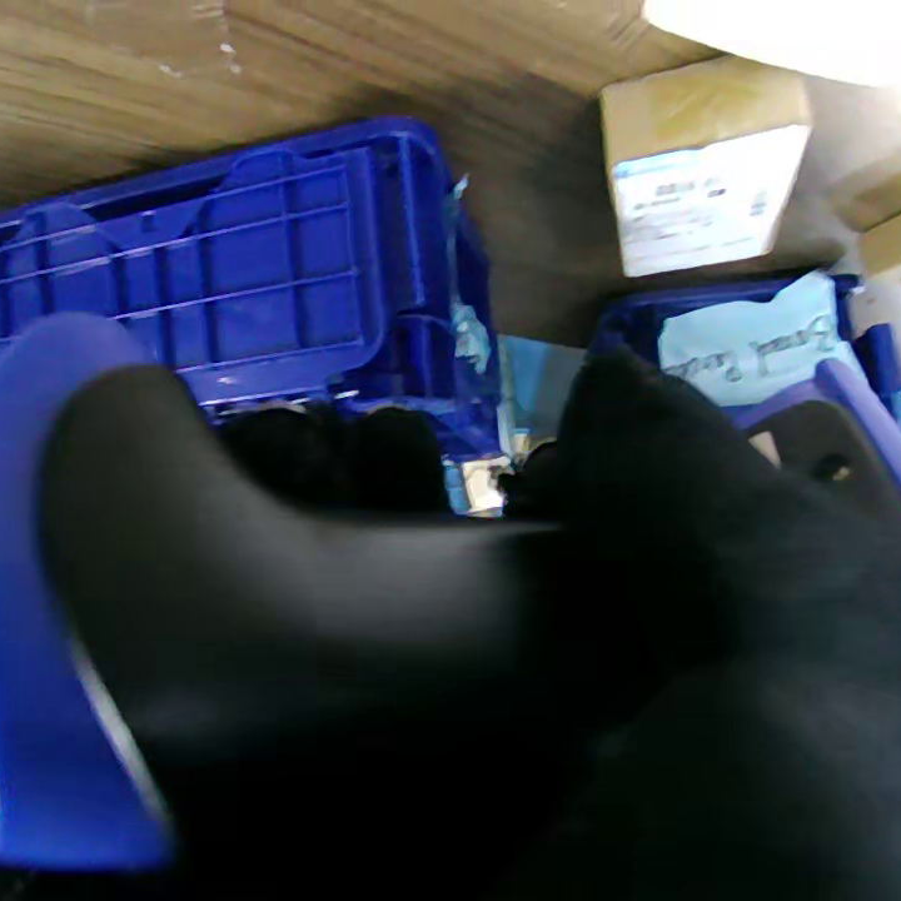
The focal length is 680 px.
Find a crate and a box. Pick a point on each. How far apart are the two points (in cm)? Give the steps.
Crate: pixel (282, 258), depth ≈ 28.2 cm
Box: pixel (710, 120), depth ≈ 28.9 cm
Gap across the image ≈ 19.0 cm
Depth gap = 28.9 - 28.2 = 0.7 cm
Total distance = sqrt(gap across the image^2 + depth gap^2) = sqrt(19.0^2 + 0.7^2) = 19.0 cm
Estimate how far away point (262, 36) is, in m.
0.274
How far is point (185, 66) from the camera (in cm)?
28.6
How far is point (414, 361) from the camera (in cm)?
28.8
